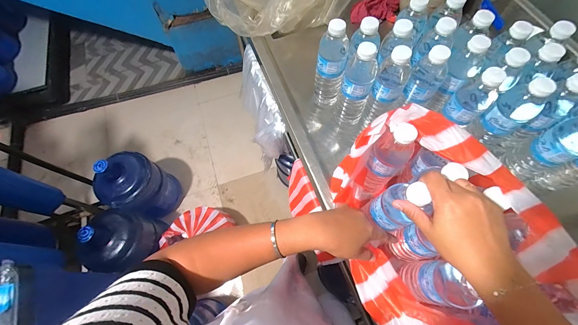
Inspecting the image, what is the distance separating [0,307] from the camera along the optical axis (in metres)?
0.561

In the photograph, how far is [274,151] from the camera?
41.06 inches

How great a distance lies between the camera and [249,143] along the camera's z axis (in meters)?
1.526

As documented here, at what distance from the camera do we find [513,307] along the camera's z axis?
0.795ft

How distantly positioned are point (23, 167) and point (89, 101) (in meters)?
0.550

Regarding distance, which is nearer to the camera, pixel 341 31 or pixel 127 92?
pixel 341 31

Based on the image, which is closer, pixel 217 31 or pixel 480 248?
pixel 480 248

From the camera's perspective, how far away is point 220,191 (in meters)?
1.484

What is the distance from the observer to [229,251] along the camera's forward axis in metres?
0.334

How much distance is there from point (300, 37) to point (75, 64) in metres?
2.160

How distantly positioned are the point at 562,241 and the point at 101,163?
1.318 m

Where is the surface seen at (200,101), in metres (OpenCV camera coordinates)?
(-0.595, -0.414, 1.732)

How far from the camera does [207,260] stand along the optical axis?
329mm

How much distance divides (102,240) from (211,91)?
1097mm

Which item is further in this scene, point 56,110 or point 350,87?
point 56,110

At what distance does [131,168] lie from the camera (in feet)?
3.703

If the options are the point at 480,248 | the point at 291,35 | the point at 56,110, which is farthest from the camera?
the point at 56,110

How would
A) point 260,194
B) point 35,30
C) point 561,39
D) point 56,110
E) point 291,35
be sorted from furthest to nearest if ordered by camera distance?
1. point 35,30
2. point 56,110
3. point 260,194
4. point 291,35
5. point 561,39

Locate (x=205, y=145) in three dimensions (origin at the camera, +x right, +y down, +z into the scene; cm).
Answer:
(-51.6, -10.5, 158.7)

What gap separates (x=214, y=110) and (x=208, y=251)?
4.846ft

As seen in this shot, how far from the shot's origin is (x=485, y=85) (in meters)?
0.409

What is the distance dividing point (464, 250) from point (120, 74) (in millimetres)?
2169

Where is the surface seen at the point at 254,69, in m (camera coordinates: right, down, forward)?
(-0.146, -0.390, 1.073)
